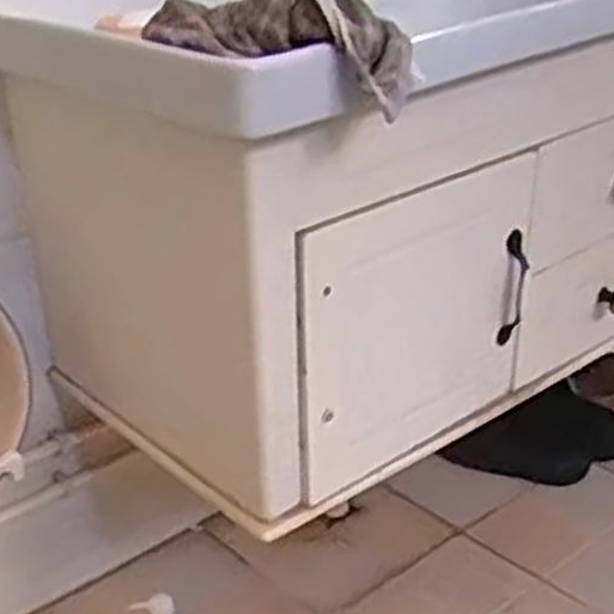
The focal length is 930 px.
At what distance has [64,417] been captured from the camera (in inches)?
50.66

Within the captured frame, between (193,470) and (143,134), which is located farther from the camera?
(193,470)

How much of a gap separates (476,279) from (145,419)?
1.341ft

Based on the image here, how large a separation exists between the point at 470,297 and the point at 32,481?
0.67m

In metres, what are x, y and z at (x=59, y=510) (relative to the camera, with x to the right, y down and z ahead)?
(-0.369, 0.303, 1.343)

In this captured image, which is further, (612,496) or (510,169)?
(612,496)

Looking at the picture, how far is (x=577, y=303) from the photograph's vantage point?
1197 mm

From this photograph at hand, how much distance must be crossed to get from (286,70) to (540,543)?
998mm

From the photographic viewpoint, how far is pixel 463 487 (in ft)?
5.24

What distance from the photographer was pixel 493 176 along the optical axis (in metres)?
1.01

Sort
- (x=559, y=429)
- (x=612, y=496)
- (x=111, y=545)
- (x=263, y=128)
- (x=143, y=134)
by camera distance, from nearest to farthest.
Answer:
(x=263, y=128) → (x=143, y=134) → (x=111, y=545) → (x=612, y=496) → (x=559, y=429)

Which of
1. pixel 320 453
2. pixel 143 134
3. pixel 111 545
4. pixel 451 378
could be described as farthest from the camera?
pixel 111 545

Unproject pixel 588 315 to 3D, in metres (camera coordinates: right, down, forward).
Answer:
(0.348, 0.014, 1.224)

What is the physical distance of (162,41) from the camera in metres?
0.79

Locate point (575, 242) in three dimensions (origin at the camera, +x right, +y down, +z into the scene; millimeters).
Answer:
(312, -73, 1164)

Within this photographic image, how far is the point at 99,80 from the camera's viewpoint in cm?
83.2

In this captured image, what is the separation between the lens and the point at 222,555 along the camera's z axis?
1457 mm

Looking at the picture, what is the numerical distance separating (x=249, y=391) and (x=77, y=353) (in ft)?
0.99

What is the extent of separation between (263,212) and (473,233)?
307mm

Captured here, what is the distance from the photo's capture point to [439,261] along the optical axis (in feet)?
3.30

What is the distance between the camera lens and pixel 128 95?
81.4 cm

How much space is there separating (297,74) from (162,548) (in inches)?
36.24

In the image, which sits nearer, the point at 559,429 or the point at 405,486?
the point at 405,486
